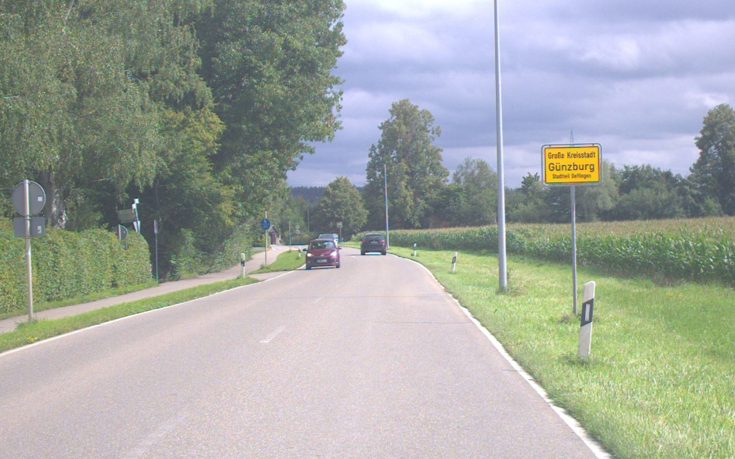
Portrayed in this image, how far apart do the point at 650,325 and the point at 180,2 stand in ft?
126

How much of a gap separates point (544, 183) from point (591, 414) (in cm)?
1418

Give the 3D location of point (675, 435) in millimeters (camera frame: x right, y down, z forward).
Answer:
(2198, 1463, 12057)

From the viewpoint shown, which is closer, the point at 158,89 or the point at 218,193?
the point at 158,89

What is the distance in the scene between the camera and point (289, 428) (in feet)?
42.1

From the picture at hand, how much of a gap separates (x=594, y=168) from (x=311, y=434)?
15.8 m

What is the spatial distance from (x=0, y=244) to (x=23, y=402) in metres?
29.6

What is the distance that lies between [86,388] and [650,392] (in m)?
5.28

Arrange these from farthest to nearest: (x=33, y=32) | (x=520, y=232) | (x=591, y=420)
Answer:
(x=33, y=32)
(x=520, y=232)
(x=591, y=420)

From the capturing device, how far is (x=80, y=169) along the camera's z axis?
63.2 metres

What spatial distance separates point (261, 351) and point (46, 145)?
2921 centimetres

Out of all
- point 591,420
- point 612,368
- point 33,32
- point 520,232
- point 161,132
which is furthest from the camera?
point 161,132

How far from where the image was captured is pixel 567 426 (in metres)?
13.2

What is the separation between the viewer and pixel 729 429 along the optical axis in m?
13.1

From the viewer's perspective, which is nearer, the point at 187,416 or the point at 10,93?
the point at 187,416

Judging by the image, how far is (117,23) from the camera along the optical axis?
2473 inches

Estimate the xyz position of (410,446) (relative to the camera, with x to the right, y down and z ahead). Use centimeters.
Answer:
(30, 151, 1186)

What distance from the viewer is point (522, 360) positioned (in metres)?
19.7

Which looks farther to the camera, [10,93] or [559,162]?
[10,93]

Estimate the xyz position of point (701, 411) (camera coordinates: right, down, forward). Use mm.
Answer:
(2808, 1520, 14225)

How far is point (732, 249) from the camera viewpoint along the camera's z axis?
46.6 metres

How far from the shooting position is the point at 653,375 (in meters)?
17.6

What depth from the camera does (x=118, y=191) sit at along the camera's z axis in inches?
2772
